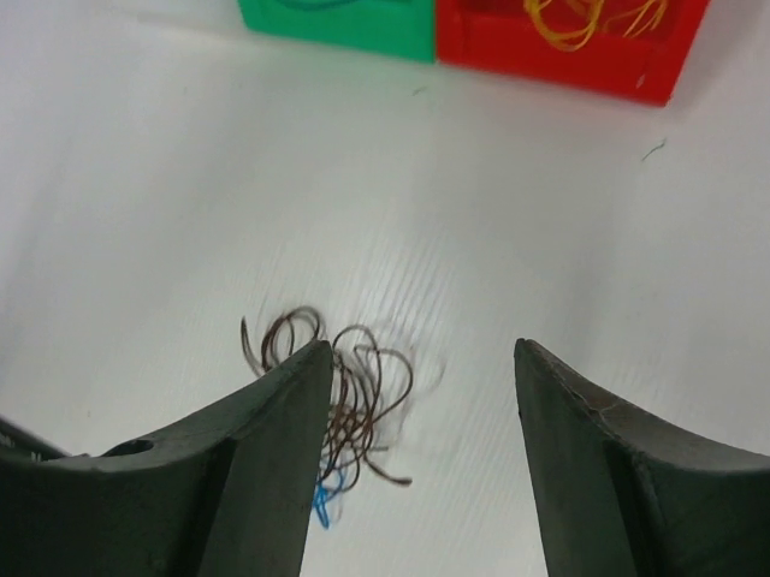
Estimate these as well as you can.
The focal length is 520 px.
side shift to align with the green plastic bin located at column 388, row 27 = left 19 mm
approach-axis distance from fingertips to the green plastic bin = 199 mm
